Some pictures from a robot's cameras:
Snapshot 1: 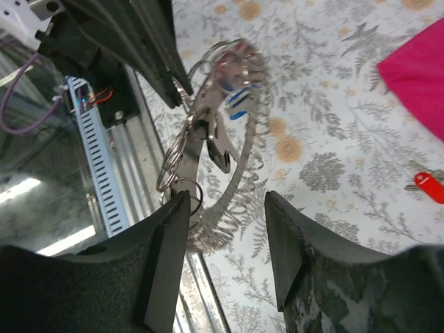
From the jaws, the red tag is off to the right as seen in the photo.
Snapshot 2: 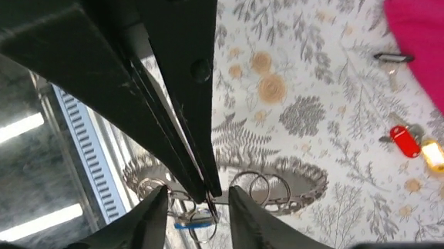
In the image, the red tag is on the right.
